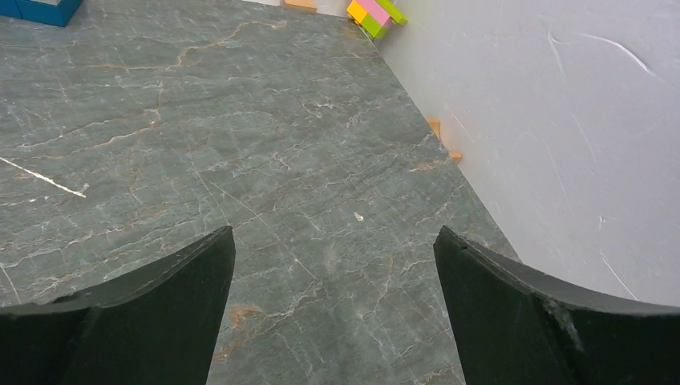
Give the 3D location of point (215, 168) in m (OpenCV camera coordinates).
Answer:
(-0.100, -0.021, 0.281)

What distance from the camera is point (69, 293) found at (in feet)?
0.636

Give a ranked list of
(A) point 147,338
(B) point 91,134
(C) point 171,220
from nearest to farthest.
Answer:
(A) point 147,338
(C) point 171,220
(B) point 91,134

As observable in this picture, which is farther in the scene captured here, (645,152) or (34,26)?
(34,26)

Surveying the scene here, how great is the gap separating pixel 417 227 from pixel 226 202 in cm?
16.4

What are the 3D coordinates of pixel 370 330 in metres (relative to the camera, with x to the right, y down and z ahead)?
(0.022, 0.093, 0.235)

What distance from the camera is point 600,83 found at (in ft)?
0.970

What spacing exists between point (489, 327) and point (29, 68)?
15.07 inches

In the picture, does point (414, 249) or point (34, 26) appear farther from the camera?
point (34, 26)

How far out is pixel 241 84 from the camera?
0.361 meters

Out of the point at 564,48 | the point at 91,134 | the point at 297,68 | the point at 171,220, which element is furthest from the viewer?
the point at 297,68

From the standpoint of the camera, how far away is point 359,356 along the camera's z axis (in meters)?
0.222

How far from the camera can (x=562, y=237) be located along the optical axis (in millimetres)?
332

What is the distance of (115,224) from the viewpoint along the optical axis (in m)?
0.227

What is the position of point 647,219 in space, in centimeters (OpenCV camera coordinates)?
(24.4, 2.0, 27.1)

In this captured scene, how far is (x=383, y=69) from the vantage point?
1.573 ft

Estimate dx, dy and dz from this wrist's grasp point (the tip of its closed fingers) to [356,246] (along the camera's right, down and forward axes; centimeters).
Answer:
(1.6, 2.5, 12.6)

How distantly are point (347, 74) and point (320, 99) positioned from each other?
74 millimetres

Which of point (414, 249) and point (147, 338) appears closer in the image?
point (147, 338)

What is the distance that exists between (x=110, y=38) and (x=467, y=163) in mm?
419

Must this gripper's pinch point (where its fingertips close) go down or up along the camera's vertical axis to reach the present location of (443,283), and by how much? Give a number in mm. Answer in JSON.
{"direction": "down", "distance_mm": 19}

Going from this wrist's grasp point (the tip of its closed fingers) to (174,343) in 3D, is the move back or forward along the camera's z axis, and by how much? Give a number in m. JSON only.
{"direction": "back", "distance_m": 0.056}

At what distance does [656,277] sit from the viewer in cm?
26.8

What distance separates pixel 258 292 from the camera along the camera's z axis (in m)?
0.228

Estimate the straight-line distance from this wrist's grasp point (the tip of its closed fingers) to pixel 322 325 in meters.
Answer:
0.105

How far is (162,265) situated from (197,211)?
0.162 metres

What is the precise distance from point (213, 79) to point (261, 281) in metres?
0.224
